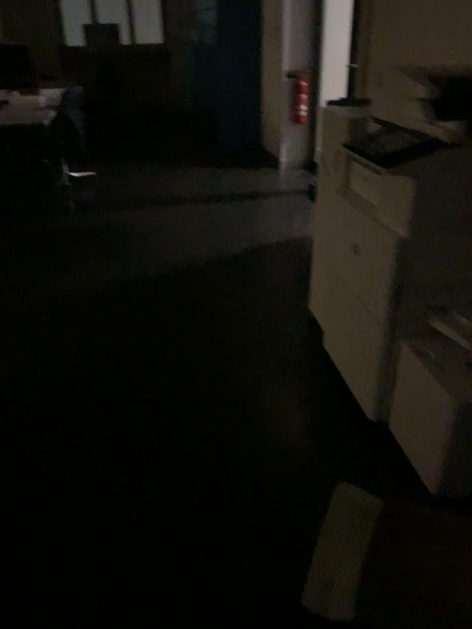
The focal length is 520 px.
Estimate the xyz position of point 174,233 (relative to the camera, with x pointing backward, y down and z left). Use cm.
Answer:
(-391, -55, 45)

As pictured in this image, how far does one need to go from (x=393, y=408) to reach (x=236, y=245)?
6.76ft

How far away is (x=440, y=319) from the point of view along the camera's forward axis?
1.70 metres

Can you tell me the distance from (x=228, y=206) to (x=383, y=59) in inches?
70.5

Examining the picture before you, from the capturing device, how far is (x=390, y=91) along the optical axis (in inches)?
70.9

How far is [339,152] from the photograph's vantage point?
6.72 feet

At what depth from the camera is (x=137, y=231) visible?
157 inches

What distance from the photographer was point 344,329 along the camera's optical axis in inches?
77.8

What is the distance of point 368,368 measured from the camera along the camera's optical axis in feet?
6.10

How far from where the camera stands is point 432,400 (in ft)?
5.24

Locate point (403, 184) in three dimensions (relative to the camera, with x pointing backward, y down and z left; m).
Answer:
(-1.69, -0.40, -0.54)

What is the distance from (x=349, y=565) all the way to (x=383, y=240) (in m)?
0.98

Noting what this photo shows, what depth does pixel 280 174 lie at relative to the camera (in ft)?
15.9

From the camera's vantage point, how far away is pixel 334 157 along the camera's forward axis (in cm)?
204

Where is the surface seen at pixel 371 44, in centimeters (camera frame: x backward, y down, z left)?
(-305, -153, -79)
